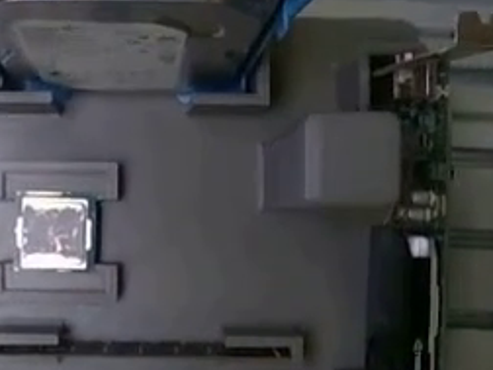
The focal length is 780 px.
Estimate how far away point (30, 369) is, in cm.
36.6
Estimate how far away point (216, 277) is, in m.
0.366
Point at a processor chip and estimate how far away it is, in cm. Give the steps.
Location: (57, 222)
Edge pixels: (16, 231), (92, 231)
Apparent span = 92 - 16 = 76 px
Actual span ≈ 3.5 cm
Depth = focal length * actual span / apparent span = 780 * 3.5 / 76 = 35.9 cm
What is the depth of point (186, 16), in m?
0.240
